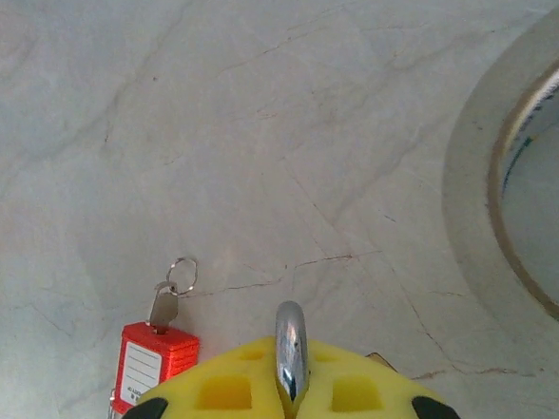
Measured from the camera, the farther of pixel (136, 295) and pixel (536, 368) is pixel (136, 295).
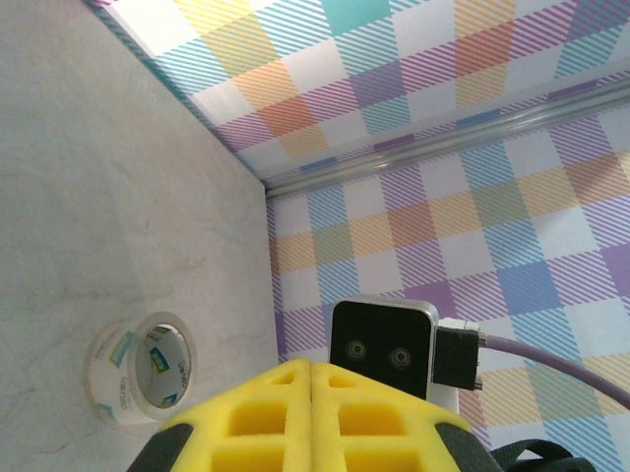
Measured from the camera, the farther of pixel (117, 286) and pixel (566, 327) is pixel (566, 327).
